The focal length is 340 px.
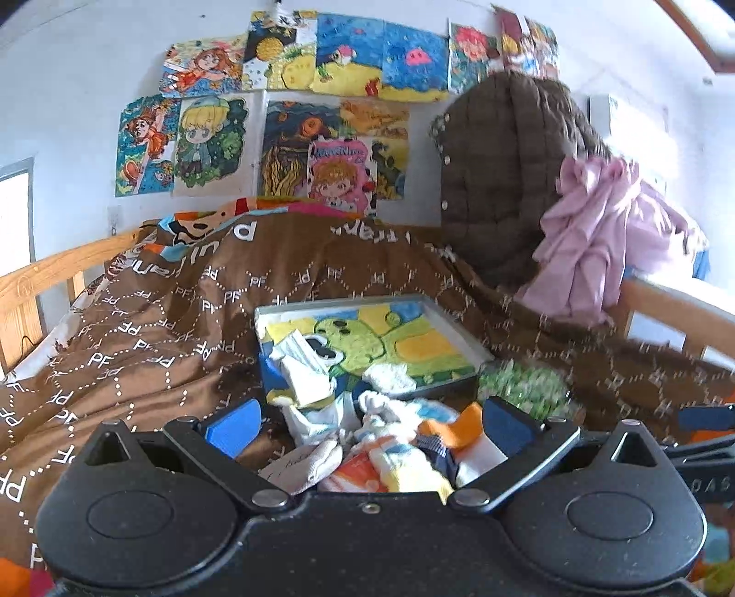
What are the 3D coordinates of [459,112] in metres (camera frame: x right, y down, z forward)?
(0.268, -0.630, 0.899)

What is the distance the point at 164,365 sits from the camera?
0.389 m

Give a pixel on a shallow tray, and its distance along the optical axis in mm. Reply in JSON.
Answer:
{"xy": [419, 343], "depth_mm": 643}

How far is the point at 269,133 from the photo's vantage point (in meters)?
1.056

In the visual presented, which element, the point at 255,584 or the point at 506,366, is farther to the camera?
the point at 506,366

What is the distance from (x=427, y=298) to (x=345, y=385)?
0.307 m

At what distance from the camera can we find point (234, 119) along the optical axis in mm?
1004

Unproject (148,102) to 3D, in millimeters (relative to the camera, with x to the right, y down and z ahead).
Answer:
(-826, -796, 882)

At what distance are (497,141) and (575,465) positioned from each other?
973mm

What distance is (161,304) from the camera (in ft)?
1.827

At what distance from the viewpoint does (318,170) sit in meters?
1.134

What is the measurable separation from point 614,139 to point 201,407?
192.7cm

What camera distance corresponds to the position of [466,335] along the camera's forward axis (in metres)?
0.628

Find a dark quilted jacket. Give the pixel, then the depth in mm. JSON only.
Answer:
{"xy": [501, 170], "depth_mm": 847}

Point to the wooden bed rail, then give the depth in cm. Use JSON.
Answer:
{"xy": [661, 298], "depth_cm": 49.0}

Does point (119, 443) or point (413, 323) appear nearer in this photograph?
point (119, 443)

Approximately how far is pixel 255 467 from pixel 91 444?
0.300 meters

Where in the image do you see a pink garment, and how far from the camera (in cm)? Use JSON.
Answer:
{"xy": [597, 239], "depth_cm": 58.7}

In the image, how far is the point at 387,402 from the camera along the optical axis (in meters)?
0.416

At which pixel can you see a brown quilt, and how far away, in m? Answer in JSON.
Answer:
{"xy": [152, 331], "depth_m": 0.482}

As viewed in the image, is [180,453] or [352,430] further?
[352,430]

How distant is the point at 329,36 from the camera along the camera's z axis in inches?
38.08
